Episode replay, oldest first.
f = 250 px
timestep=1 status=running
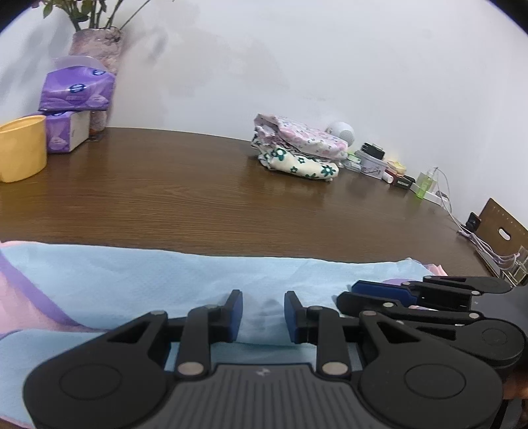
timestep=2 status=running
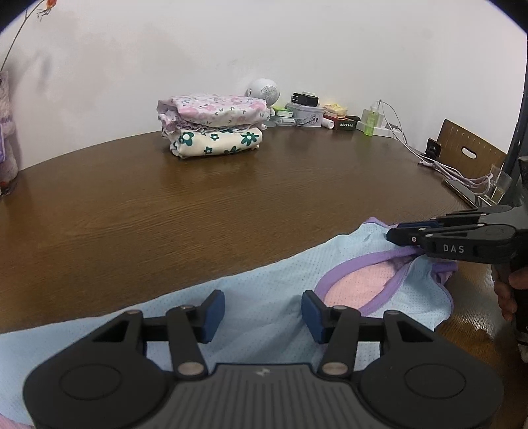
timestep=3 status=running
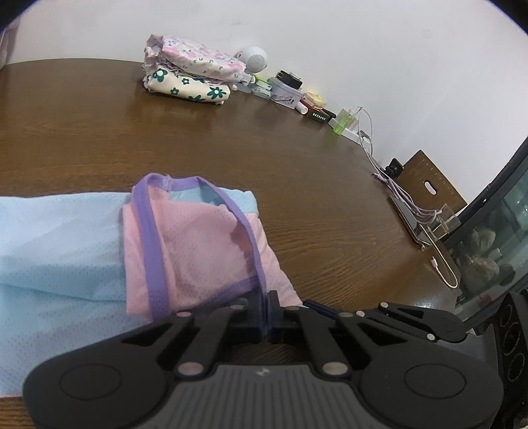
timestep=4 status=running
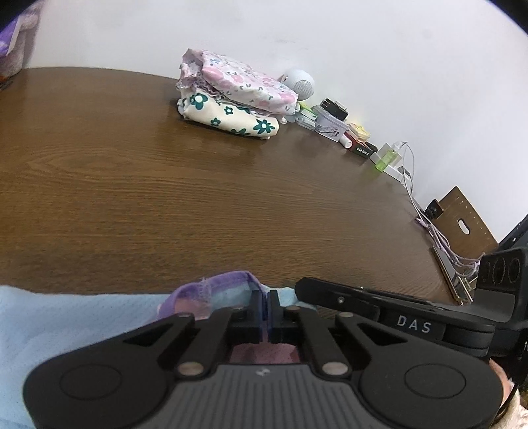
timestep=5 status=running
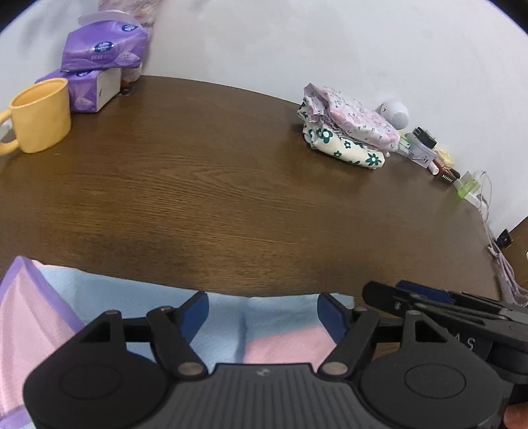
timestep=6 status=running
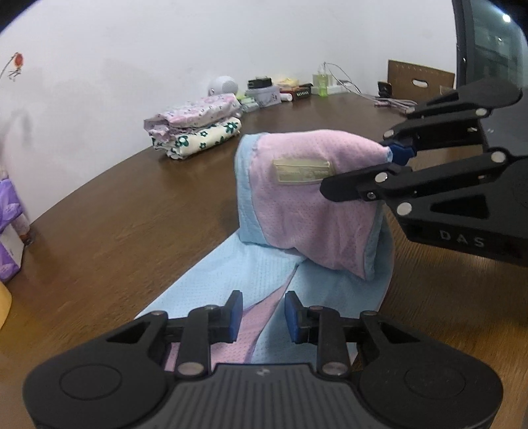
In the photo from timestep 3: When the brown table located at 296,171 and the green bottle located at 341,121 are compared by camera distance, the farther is the green bottle.
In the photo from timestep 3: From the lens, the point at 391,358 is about 6.0 cm away.
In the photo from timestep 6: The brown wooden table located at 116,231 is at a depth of 28.8 cm.
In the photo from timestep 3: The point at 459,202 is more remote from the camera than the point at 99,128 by 73.1 cm.
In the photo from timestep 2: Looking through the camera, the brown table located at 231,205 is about 27.9 cm away.
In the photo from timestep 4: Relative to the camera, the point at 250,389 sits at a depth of 5.2 cm.
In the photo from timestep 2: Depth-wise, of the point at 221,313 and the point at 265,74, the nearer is the point at 221,313.
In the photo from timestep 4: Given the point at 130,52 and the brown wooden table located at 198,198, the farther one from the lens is the point at 130,52.
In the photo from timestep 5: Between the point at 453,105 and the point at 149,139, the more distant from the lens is the point at 453,105.
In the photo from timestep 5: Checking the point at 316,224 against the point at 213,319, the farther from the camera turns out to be the point at 316,224.
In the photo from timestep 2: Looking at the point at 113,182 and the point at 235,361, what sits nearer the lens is the point at 235,361.
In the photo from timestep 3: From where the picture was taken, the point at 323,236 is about 29.8 cm away.
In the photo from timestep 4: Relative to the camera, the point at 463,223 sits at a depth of 93.1 cm.
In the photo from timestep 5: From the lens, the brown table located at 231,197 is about 27.0 cm away.
